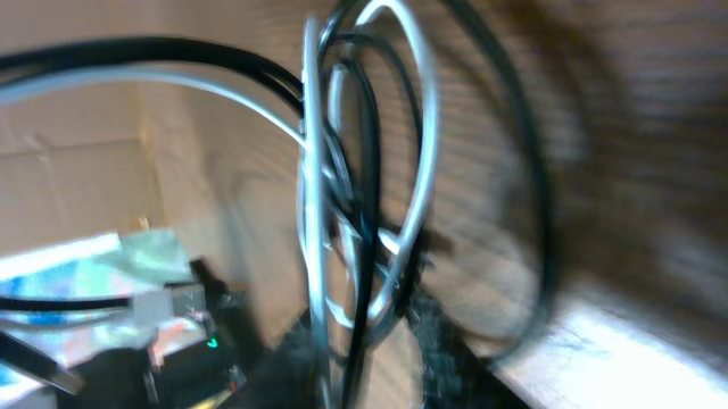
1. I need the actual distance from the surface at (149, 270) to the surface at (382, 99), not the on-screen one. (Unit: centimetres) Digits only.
93.7
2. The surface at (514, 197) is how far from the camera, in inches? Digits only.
3.9
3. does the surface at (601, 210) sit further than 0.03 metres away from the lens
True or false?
True.
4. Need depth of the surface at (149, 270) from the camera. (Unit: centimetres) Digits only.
88.7
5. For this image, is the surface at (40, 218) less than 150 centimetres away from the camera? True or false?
True.
